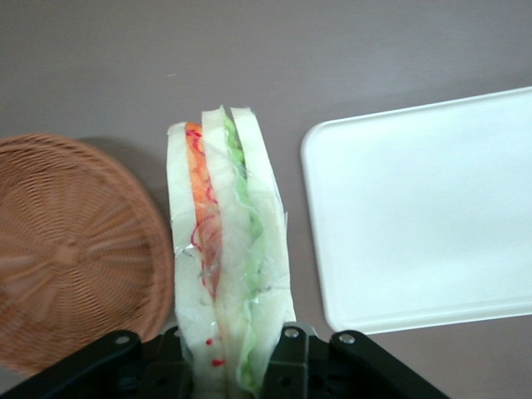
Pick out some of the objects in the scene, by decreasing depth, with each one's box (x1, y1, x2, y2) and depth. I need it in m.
- brown wicker basket: [0, 134, 173, 374], 0.399 m
- white rectangular tray: [302, 87, 532, 333], 0.382 m

